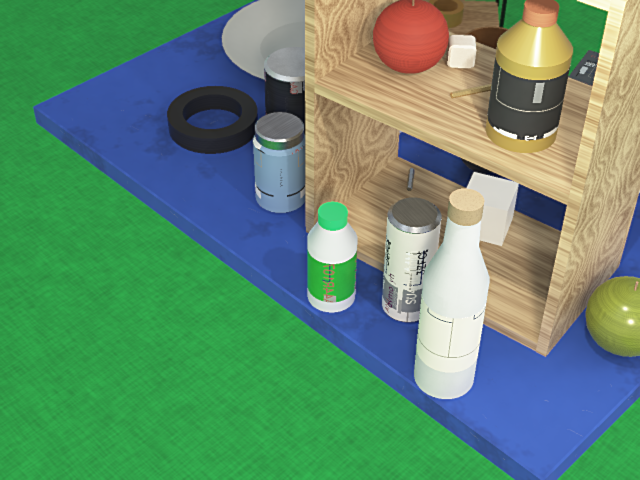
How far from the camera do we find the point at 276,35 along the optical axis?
1526 millimetres

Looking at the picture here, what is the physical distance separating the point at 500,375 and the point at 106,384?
1.34m

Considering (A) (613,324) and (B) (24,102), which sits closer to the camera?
(A) (613,324)

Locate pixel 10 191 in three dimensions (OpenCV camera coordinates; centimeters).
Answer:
(-78.9, -12.4, 270.4)

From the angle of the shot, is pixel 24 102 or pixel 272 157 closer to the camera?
pixel 272 157

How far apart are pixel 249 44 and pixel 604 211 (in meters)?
0.65

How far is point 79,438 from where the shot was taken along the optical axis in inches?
84.01

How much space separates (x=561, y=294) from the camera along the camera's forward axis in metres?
1.03

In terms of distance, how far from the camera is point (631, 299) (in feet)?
3.41

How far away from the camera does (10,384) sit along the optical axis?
223.6cm

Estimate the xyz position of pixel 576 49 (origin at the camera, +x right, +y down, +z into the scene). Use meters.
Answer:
(0.778, -0.577, 3.215)

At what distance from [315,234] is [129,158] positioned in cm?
35.1

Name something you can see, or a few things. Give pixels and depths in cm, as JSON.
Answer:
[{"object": "bottle", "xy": [331, 259], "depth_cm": 107.5}]

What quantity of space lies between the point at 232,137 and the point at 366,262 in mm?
261

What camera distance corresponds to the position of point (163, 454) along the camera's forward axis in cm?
210.6

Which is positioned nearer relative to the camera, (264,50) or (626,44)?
(626,44)

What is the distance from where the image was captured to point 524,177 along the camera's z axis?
96.9cm

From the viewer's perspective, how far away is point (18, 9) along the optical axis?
11.050ft
